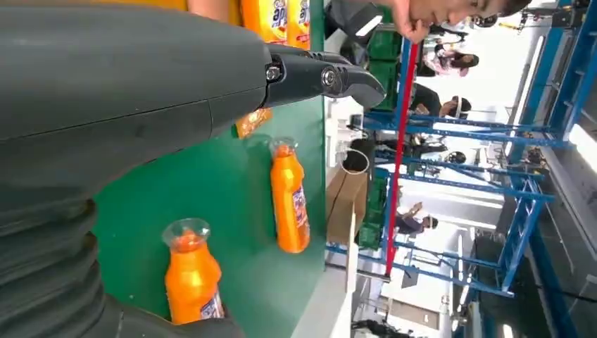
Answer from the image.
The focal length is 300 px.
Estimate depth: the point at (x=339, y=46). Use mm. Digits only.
1017

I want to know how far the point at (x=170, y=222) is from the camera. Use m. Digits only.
0.451

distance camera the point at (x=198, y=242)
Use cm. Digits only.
42.2

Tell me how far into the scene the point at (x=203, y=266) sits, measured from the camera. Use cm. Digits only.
42.9

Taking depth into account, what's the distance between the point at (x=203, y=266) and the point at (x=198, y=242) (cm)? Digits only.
3.7

